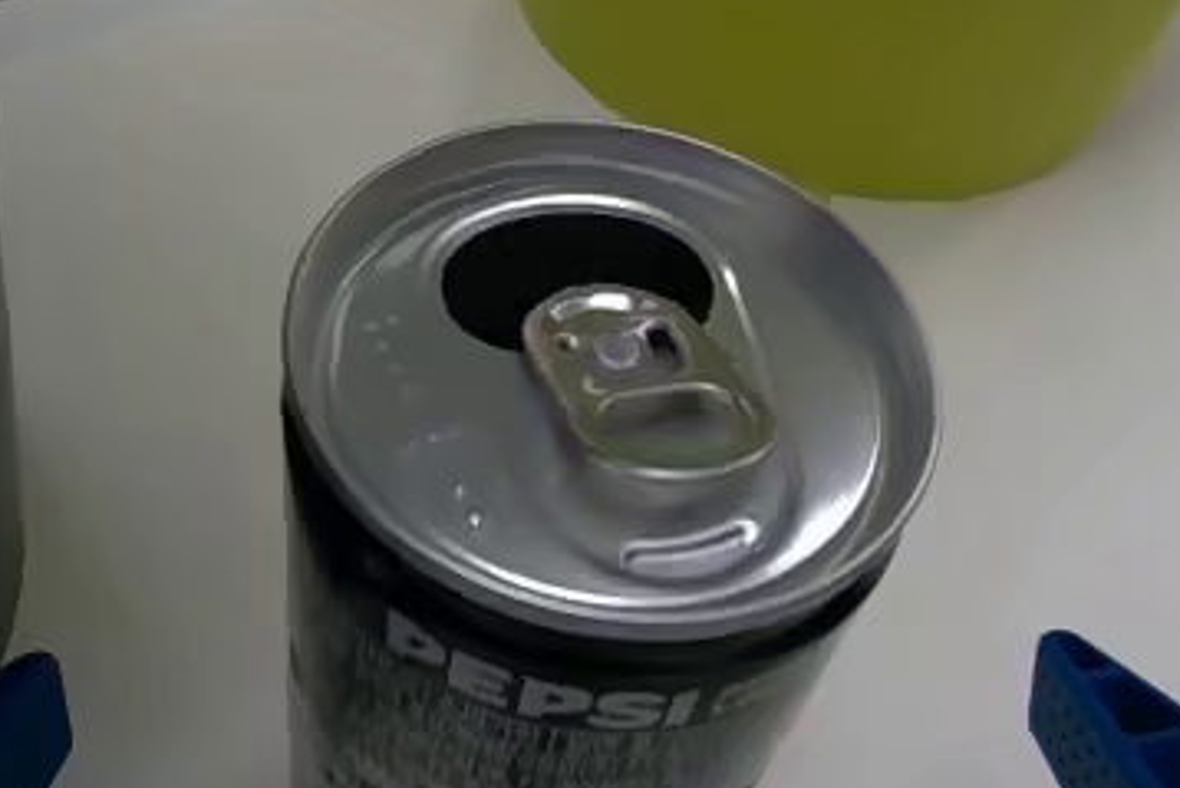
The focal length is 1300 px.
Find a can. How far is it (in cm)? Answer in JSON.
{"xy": [604, 575], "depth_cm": 9.0}
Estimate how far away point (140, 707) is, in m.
0.184
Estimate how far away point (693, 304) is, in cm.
11.3
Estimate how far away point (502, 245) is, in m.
0.111
